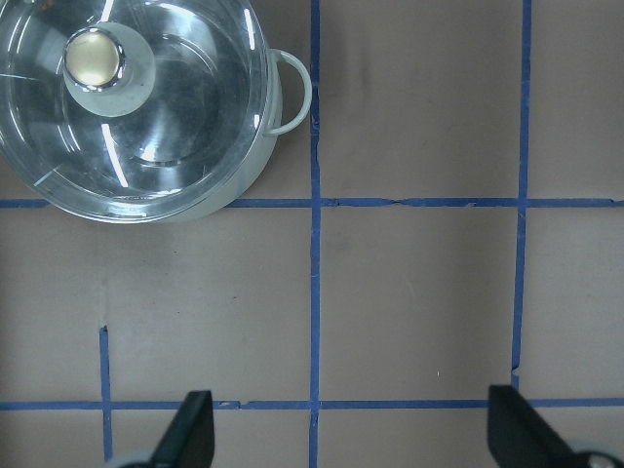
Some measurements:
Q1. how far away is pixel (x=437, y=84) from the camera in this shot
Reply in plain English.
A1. It's roughly 50.4 centimetres from the lens.

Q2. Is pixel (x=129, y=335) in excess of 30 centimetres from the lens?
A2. Yep.

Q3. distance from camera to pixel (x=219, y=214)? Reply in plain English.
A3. That's 51.4 centimetres.

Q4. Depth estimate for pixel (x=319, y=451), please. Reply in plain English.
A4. Depth: 54.0 centimetres.

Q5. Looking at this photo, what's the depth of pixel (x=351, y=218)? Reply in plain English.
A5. About 51.6 centimetres.

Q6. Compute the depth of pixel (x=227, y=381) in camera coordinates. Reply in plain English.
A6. It's about 53.2 centimetres away.

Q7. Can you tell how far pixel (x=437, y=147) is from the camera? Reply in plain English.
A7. 51.0 centimetres or so.

